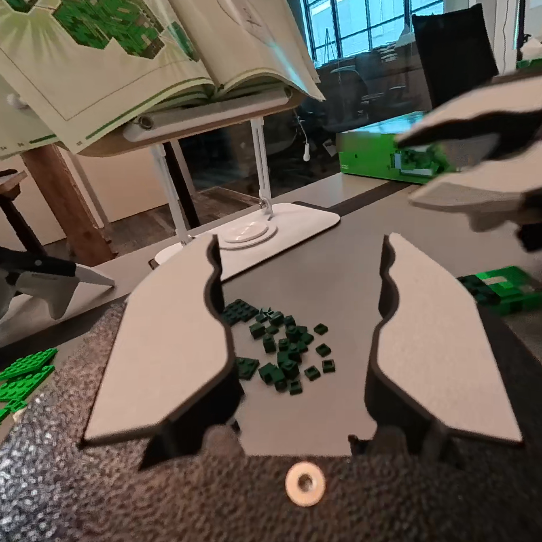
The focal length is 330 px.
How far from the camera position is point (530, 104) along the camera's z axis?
16.9cm

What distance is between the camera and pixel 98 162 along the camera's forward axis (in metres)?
3.370

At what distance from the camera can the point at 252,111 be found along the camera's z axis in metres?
0.377

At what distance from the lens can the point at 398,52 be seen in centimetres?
356.4

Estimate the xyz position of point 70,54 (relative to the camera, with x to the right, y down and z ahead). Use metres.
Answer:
(-0.150, -0.166, 0.258)

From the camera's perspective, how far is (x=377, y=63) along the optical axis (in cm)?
363.4

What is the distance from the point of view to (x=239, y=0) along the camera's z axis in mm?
343

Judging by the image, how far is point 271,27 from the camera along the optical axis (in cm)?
38.4

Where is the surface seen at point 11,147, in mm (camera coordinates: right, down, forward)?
(-197, -97, 269)

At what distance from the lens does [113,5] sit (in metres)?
0.269

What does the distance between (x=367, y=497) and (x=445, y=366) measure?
0.115 feet

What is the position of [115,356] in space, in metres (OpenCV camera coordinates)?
(-0.034, 0.019, 0.079)

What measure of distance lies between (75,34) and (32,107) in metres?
0.067

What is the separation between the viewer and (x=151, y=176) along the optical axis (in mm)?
3628

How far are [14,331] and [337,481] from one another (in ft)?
1.422
